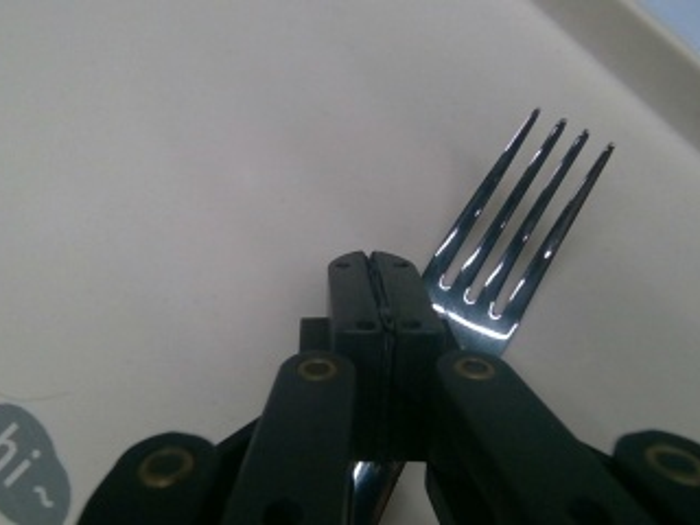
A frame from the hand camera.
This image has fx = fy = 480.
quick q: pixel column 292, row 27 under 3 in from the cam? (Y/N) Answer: N
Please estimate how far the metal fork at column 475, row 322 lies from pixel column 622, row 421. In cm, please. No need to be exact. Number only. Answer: 4
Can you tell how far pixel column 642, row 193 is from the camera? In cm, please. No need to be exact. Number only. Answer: 12
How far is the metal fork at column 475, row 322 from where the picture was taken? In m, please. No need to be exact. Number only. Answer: 0.10
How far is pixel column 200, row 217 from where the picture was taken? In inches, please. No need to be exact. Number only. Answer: 5
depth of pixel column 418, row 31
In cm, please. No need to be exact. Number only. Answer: 13
